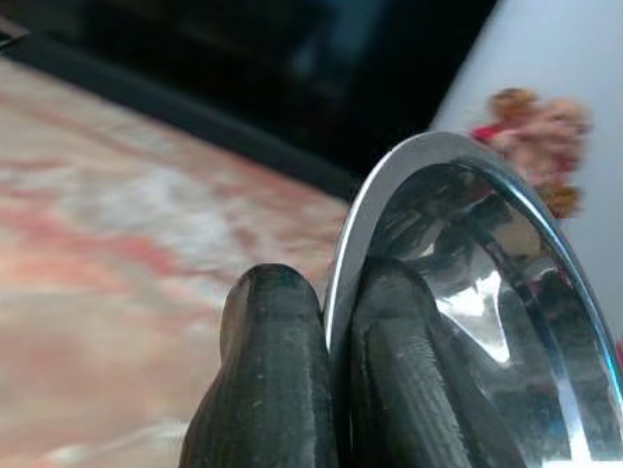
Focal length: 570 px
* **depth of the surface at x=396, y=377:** 6.6 cm.
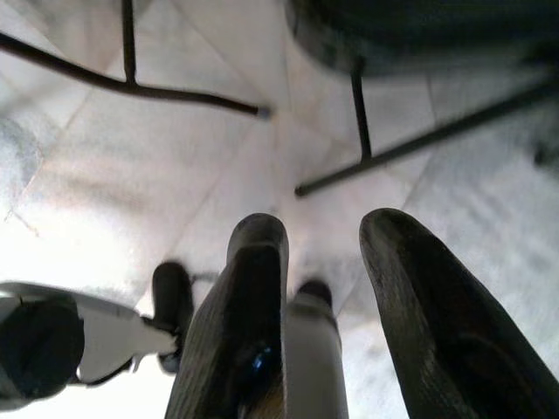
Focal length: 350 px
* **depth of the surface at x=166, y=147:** 68.0 cm.
